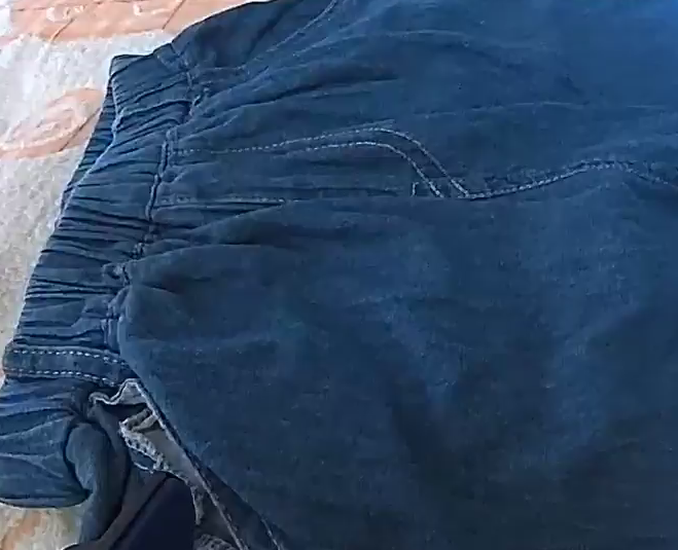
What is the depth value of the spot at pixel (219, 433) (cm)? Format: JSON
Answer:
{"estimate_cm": 14.1}
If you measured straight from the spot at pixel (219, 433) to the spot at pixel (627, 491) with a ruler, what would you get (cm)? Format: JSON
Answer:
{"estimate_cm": 10.3}
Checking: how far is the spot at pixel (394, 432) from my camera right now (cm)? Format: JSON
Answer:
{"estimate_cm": 15.3}
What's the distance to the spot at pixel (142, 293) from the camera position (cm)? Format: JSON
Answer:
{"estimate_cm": 17.3}
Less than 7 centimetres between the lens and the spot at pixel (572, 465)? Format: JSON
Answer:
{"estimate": false}
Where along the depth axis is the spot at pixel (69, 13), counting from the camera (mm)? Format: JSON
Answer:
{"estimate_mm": 368}
